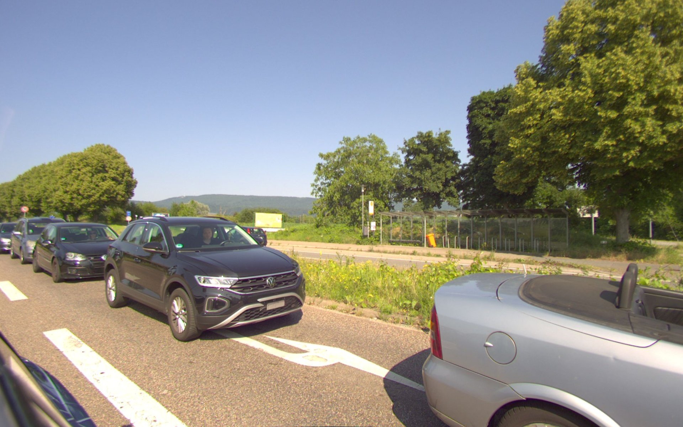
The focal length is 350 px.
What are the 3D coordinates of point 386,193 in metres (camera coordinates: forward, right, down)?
(34.24, 4.80, -1.80)

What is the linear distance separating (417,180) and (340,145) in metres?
8.87

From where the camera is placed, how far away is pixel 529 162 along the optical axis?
18.8 metres

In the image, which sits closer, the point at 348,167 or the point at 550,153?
the point at 550,153

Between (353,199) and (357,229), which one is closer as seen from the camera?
(357,229)

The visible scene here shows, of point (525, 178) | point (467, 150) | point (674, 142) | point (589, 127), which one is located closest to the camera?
point (674, 142)

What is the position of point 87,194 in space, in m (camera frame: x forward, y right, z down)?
(64.57, -45.21, -3.14)

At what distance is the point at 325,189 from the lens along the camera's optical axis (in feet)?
117

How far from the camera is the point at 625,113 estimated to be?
14466 millimetres

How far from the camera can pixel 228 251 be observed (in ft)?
16.9

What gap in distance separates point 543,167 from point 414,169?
1278cm

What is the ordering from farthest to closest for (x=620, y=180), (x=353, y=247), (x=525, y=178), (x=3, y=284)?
1. (x=353, y=247)
2. (x=525, y=178)
3. (x=620, y=180)
4. (x=3, y=284)

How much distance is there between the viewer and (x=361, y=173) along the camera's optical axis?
3308cm

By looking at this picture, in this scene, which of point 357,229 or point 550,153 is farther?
point 357,229

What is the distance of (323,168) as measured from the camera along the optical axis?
38.5m

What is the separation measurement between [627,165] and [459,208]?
1495 centimetres

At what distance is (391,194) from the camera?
3866 cm

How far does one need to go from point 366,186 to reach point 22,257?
26377 mm

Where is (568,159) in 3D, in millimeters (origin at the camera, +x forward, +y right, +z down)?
(18849, 12368, -2696)

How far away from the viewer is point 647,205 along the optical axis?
60.6ft

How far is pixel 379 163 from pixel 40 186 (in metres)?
82.1

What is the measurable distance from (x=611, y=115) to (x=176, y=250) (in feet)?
56.1

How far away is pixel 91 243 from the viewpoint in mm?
9387
